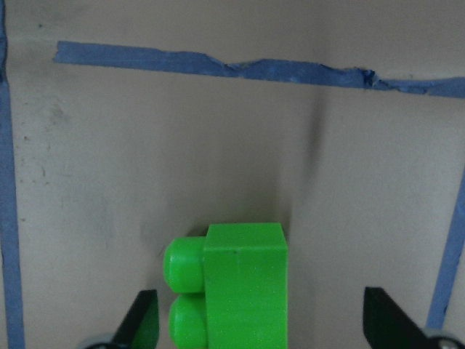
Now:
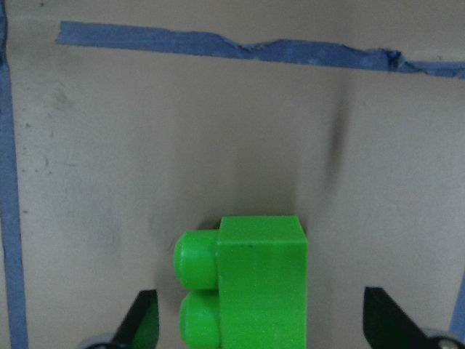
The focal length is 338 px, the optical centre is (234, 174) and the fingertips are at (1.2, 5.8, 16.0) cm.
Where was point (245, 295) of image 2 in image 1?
[230, 298]
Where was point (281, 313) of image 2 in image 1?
[264, 315]
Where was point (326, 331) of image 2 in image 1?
[309, 331]
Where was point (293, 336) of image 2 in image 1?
[275, 336]
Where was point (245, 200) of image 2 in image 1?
[231, 207]
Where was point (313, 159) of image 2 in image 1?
[294, 170]
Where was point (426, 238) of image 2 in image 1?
[402, 244]
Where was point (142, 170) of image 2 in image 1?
[134, 180]
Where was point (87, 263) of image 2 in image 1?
[82, 268]
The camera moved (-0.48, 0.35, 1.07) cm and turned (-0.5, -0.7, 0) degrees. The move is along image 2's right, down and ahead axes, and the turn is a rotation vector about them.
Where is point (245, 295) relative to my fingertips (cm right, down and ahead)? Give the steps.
Match in image 1: (230, 298)
Lens distortion: small
With the camera's turn undone = (230, 298) rotated by (0.5, 0.7, 0) degrees = (234, 295)
Shift in x = 234 − 245 = -11 px
Pixels from centre = 234 − 234 = 0 px
Depth = (focal length × move right − pixels from centre × move ahead) / shift = (338 × (-0.48) − 0 × 1.07) / (-11) = (-162.24 − 0) / (-11) = -162.24 / (-11) = 14.7 cm
Right of the camera = (x − centre x) × depth / focal length = (245 − 234) × 14.7 / 338 = 0.5 cm
Down from the camera = (y − centre y) × depth / focal length = (295 − 174) × 14.7 / 338 = 5.3 cm
From the fingertips = (right, down, depth) − fingertips = (0.5, 5.3, 14.7) − (1.2, 5.8, 16.0) = (-0.7, -0.5, -1.3) cm
If I closed now, would that point be between the fingertips? yes
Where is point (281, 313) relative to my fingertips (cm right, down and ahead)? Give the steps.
Match in image 1: (264, 315)
Lens distortion: small
With the camera's turn undone = (264, 315) rotated by (0.5, 0.7, 0) degrees = (268, 312)
Shift in x = 268 − 281 = -13 px
Pixels from centre = 268 − 234 = 34 px
Depth = (focal length × move right − pixels from centre × move ahead) / shift = (338 × (-0.48) − 34 × 1.07) / (-13) = (-162.24 − 36.38) / (-13) = -198.62 / (-13) = 15.3 cm
Right of the camera = (x − centre x) × depth / focal length = (281 − 234) × 15.3 / 338 = 2.1 cm
Down from the camera = (y − centre y) × depth / focal length = (313 − 174) × 15.3 / 338 = 6.3 cm
From the fingertips = (right, down, depth) − fingertips = (2.1, 6.3, 15.3) − (1.2, 5.8, 16.0) = (0.9, 0.5, -0.7) cm
If I closed now, would that point be between the fingertips? yes
